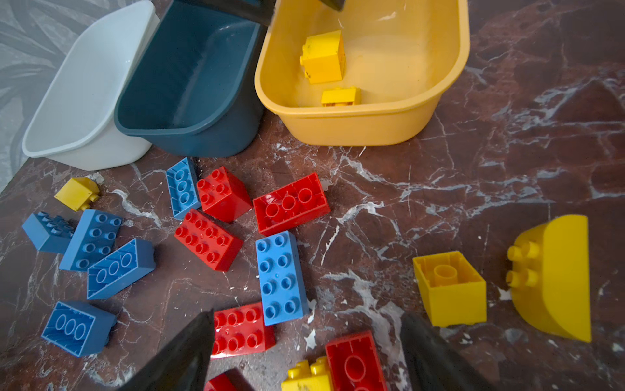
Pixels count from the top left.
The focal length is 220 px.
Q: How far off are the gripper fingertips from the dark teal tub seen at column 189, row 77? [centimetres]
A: Close to 35.8 cm.
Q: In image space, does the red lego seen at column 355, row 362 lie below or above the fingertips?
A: The red lego seen at column 355, row 362 appears below the fingertips in the photo.
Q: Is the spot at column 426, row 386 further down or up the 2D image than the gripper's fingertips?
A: The spot at column 426, row 386 is further down in the 2D image.
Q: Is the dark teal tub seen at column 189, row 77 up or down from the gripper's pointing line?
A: Move up.
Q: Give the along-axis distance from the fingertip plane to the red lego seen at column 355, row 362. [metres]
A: That'd be 0.022 m.
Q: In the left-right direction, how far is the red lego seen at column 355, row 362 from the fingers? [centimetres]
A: I'd say 3.5 cm to the right.
